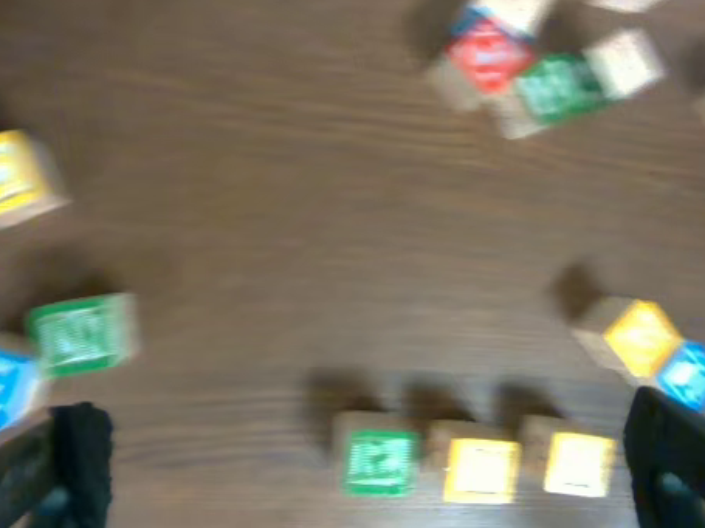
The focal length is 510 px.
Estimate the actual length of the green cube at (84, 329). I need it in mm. 43 millimetres
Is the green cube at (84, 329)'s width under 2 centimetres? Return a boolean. False
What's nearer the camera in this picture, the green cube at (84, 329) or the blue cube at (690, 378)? The green cube
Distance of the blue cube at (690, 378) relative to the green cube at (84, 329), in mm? 303 millimetres
